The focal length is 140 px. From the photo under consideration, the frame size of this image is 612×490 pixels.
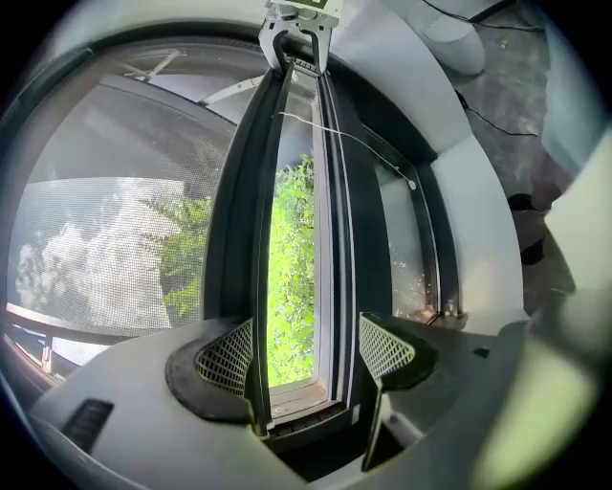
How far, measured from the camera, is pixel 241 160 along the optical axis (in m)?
0.12

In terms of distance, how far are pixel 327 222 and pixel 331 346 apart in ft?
0.44

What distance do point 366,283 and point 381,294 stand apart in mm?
29

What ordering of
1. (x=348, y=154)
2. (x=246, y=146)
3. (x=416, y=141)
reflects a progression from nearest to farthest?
1. (x=246, y=146)
2. (x=348, y=154)
3. (x=416, y=141)

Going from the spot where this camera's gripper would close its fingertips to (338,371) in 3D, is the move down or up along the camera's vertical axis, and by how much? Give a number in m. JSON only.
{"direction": "down", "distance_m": 0.092}

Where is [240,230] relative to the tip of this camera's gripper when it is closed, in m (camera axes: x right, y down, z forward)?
(-0.066, -0.066, 0.009)

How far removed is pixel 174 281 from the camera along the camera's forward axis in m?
0.27

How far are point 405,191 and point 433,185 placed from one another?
0.14 m

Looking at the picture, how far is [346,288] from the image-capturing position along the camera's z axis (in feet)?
0.47

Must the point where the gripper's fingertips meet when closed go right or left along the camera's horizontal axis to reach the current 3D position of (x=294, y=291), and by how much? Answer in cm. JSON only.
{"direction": "left", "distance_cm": 5.9}

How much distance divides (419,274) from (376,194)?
1.713 feet

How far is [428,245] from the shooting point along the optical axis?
21.17 inches

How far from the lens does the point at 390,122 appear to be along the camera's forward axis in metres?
0.42

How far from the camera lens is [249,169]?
5.01 inches

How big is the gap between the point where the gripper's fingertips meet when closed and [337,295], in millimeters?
42

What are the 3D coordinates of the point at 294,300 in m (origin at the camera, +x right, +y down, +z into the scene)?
(-0.051, 0.210, 0.516)

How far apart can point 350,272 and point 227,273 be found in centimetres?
11.6

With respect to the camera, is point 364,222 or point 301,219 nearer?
point 364,222

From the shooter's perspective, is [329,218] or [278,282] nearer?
[329,218]

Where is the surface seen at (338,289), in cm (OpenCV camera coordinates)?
(3.2, 4.8, 14.7)

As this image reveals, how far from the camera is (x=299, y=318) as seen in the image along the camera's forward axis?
487 mm

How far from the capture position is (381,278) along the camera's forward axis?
0.16m

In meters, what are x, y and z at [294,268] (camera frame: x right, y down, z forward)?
(-0.051, 0.089, 0.530)

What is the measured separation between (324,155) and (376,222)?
11.6cm

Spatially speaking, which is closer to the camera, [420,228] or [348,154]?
[348,154]

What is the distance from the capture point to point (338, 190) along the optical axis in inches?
6.42

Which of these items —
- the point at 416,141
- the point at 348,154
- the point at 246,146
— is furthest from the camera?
the point at 416,141
